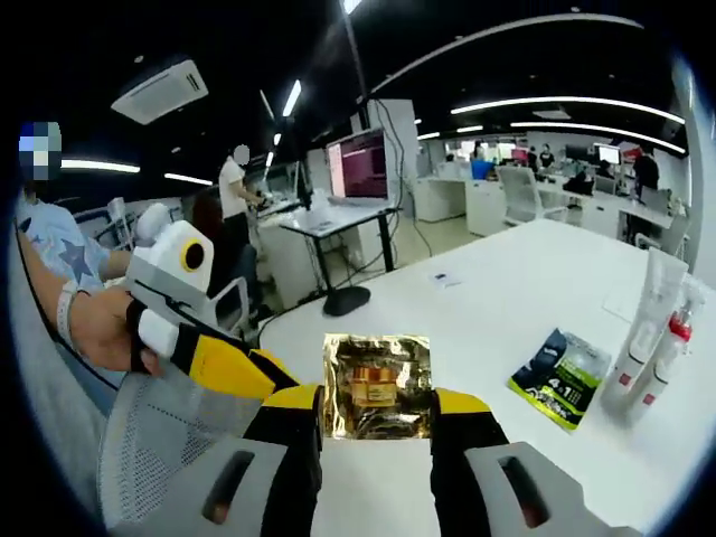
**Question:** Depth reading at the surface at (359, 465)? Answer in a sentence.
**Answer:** Its depth is about 7.4 inches.

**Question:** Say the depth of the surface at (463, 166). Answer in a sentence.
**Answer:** The surface at (463, 166) sits about 106.0 inches away.

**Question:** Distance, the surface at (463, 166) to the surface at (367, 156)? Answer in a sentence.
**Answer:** They're about 103.6 inches apart.

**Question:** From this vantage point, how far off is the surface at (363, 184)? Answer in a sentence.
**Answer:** I'd estimate 27.9 inches.

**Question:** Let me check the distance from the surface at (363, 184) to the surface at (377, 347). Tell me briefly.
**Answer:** Around 26.6 inches.

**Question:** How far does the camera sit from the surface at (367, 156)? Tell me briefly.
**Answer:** 25.4 inches from the camera.

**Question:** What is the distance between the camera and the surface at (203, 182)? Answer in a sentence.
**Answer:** Its depth is about 148.3 inches.

